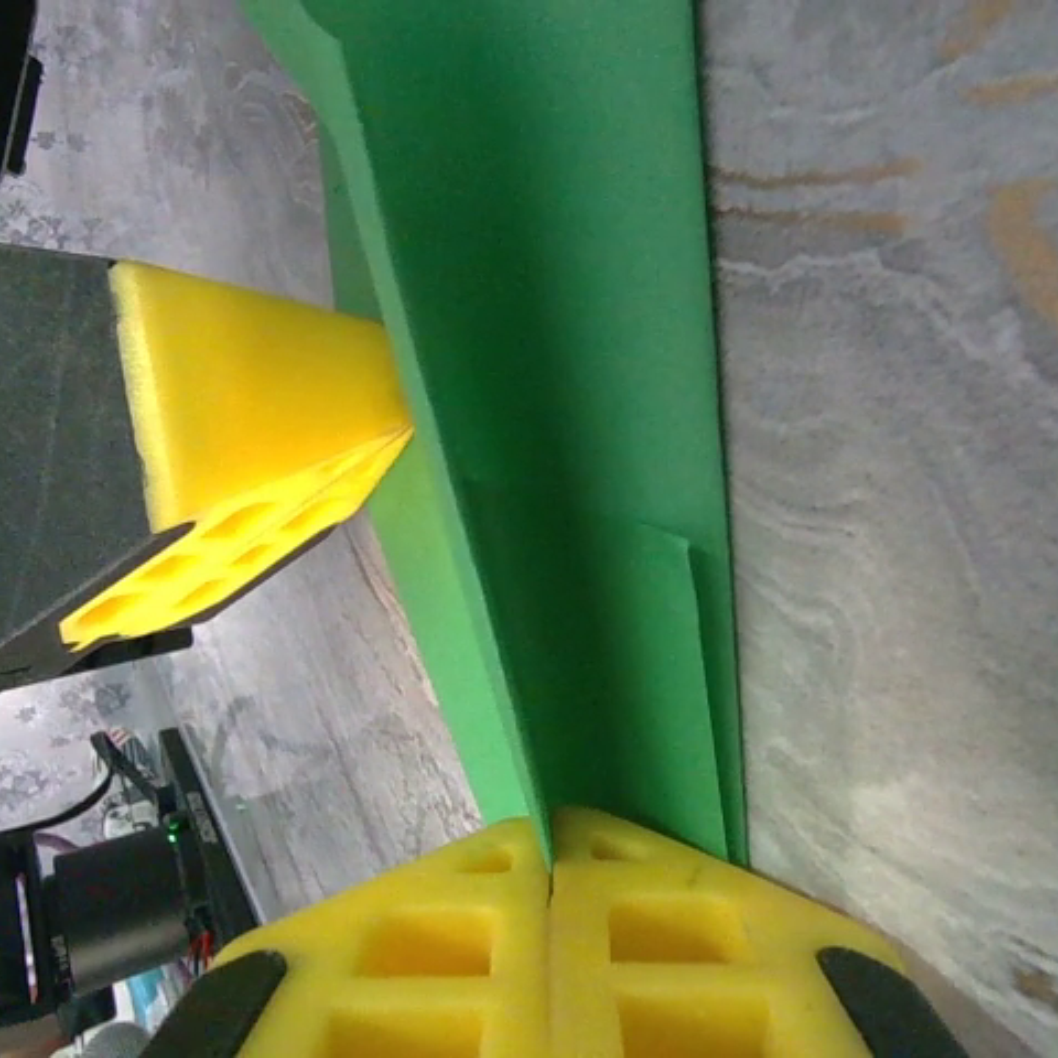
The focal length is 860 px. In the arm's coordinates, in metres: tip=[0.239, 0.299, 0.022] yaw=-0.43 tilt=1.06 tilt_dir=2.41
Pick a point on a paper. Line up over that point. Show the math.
Paper: pixel (563, 331)
Spot straight below the gripper: (620, 832)
Offset right in the picture ≈ 0.001 m
Offset up in the picture ≈ 0.055 m
Picture right, in the arm's axes = (cos(yaw), sin(yaw)) = (cos(-0.43), sin(-0.43)) = (0.909, -0.417)
Picture up, in the arm's axes = (-sin(yaw), cos(yaw)) = (0.417, 0.909)
Move = offset right × picture right + offset up × picture up = 0.001 × (0.909, -0.417) + 0.055 × (0.417, 0.909) = (0.024, 0.050) m
Target = tip + move = (0.239, 0.299) + (0.024, 0.050) = (0.263, 0.349) m
Distance to move = √(0.024² + 0.050²) = 0.055 m
Already lined up (within 0.02 m)? 0.055 ≥ 0.02, so no
